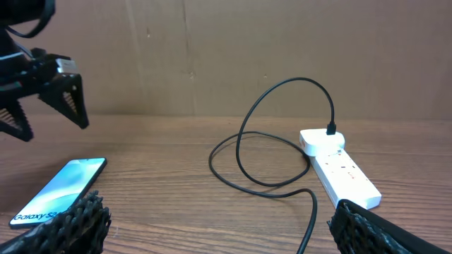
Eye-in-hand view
Test item: indicate whether the phone at (68, 186) is located left or right of the gripper. Format: JSON
Answer:
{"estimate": "left"}
Robot self-check: advance 14 cm in gripper direction; still short of the phone at (68, 186)? Format: JSON
Answer:
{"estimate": true}
